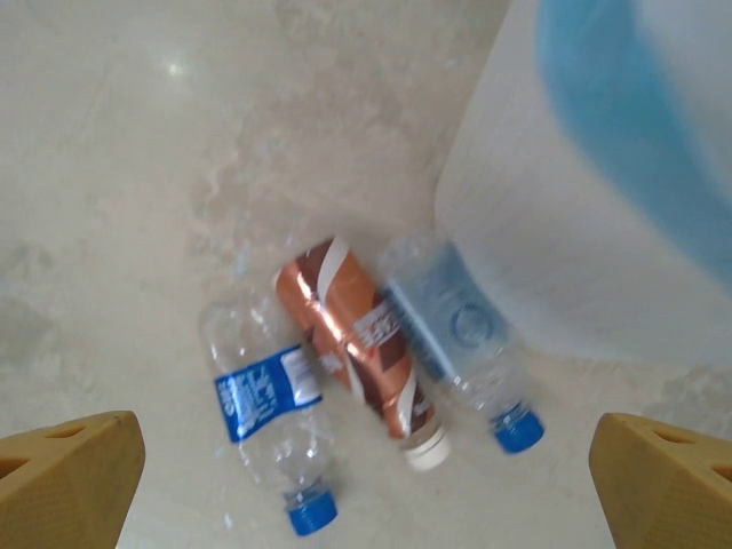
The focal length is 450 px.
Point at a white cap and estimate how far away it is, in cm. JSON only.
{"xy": [428, 451], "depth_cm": 29.2}
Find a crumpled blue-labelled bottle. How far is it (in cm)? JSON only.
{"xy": [269, 418], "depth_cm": 28.6}
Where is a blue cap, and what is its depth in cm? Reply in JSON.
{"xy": [519, 429], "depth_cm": 29.1}
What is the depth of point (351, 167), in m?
0.369
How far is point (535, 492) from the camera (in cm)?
32.2
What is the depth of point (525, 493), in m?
0.321
